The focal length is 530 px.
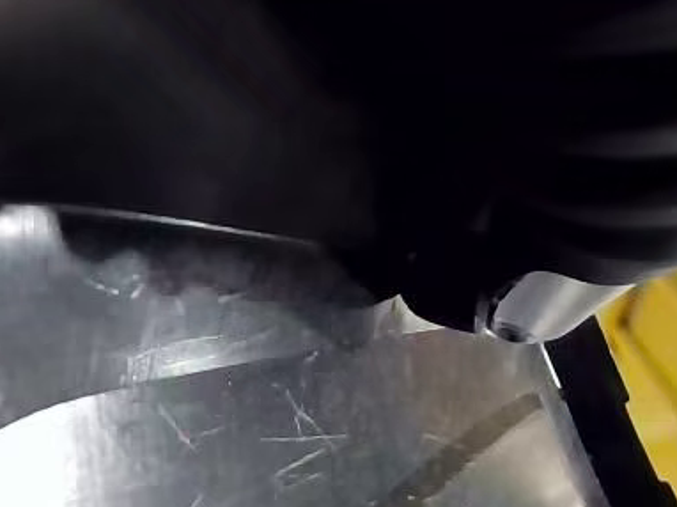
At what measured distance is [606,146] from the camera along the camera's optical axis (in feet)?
0.203

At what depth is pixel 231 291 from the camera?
0.098 metres

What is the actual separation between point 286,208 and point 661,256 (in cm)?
5.7

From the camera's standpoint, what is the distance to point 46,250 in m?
0.091

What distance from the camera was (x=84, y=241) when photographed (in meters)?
0.093

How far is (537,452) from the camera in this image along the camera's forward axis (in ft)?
0.425

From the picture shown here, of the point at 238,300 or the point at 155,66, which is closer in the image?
the point at 155,66

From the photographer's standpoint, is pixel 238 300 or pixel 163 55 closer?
pixel 163 55

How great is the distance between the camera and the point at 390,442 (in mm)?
103

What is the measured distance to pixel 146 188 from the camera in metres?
0.090

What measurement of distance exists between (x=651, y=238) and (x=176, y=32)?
0.066m

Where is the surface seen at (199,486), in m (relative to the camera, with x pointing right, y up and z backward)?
(-0.024, -0.039, -0.086)

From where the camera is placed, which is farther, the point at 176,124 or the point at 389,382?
the point at 389,382

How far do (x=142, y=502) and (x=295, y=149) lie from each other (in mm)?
63

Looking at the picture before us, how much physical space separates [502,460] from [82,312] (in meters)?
0.099

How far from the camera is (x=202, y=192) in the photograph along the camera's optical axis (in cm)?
9.2

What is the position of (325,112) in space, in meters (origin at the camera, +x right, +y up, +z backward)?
(-0.002, 0.020, -0.083)

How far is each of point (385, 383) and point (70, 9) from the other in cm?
7.8

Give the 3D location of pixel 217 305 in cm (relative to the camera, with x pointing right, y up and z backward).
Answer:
(-2.2, -1.0, -9.7)

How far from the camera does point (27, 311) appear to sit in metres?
0.088
